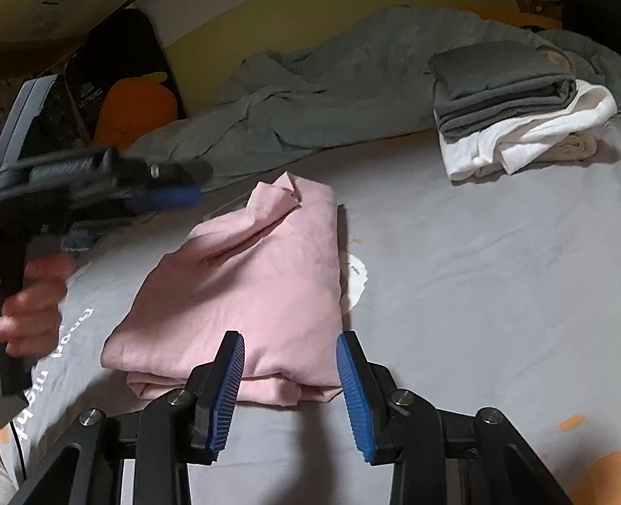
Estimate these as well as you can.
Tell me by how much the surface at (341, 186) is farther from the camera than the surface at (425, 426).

Looks like 31.6 cm.

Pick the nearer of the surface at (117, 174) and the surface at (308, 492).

I'd say the surface at (308, 492).

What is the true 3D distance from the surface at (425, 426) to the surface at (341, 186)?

It's about 34.0 cm.

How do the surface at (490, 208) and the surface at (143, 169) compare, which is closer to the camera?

The surface at (143, 169) is nearer the lens.

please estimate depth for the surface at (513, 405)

The depth is 10.0 cm.

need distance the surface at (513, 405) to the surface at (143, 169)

They're about 22.6 cm apart.

